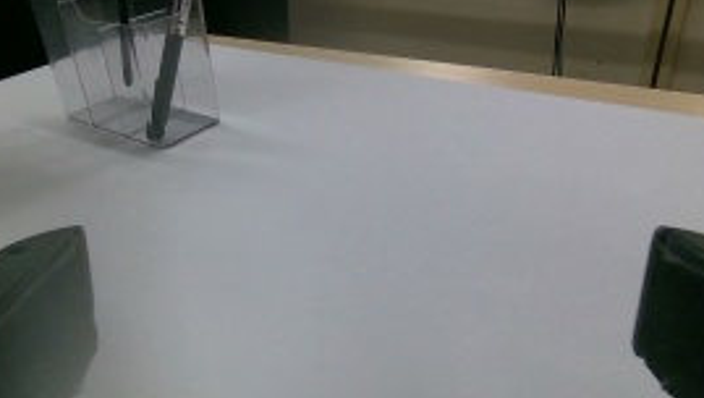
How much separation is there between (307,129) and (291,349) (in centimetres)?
21.1

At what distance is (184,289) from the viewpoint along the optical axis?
25.5 centimetres

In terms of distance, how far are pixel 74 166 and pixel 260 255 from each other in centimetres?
17.9

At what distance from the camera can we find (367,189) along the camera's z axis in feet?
1.066

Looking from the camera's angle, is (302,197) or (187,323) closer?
(187,323)

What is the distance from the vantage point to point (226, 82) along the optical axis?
501 mm

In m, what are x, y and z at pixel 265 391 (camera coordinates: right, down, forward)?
(-0.031, 0.070, 0.204)

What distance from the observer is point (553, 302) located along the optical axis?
9.34 inches

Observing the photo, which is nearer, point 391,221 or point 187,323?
point 187,323

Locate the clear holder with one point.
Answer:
(126,58)

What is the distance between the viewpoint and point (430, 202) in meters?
0.309

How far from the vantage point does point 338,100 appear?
1.457 ft

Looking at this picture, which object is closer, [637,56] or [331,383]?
[331,383]

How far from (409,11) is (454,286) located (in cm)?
148.6

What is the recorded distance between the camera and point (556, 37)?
4.671ft

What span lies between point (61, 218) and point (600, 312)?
278 millimetres

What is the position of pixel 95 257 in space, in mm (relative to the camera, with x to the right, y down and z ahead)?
(-130, 30, 280)

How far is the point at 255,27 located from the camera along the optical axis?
1338 mm
